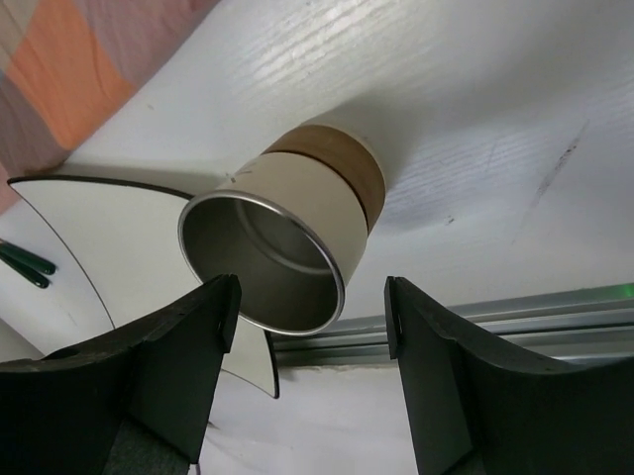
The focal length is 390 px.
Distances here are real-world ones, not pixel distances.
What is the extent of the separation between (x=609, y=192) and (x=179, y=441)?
18.9 cm

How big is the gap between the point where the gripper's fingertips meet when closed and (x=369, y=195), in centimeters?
5.5

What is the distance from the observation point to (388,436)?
368 mm

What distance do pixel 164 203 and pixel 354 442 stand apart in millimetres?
308

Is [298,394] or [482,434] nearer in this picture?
[482,434]

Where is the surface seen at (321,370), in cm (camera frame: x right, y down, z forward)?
(-0.4, 12.0, 34.2)

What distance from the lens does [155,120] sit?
247mm

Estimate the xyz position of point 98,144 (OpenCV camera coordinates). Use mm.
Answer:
(-168, -66, 284)

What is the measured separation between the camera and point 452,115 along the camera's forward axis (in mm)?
174

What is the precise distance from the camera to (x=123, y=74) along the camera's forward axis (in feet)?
0.739

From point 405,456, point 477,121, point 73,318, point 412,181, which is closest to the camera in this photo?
point 477,121

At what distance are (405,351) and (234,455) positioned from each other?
1.967 ft

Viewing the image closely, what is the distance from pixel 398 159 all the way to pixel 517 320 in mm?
122

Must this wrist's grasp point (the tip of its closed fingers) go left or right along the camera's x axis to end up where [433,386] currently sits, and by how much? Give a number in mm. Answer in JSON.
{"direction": "right", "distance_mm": 32}

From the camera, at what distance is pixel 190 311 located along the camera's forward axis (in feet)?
0.348

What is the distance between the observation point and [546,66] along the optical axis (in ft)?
0.489

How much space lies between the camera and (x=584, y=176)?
6.60 inches

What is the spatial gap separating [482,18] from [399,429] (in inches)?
13.02

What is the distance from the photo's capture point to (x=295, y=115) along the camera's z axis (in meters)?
0.205

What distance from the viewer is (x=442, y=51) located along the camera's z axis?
160 millimetres

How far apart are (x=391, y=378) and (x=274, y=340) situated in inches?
4.40

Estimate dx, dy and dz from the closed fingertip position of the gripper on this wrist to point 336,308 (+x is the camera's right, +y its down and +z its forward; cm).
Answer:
(1.0, 1.1, 1.1)

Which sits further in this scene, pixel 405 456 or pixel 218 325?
pixel 405 456

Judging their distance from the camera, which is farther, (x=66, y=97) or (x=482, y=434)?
(x=66, y=97)

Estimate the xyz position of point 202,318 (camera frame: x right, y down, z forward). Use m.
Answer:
(-0.036, 0.025, 0.115)

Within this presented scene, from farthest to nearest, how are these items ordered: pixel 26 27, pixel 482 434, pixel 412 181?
pixel 26 27 → pixel 412 181 → pixel 482 434

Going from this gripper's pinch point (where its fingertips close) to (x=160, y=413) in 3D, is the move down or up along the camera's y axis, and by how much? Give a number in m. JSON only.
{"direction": "down", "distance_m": 0.021}
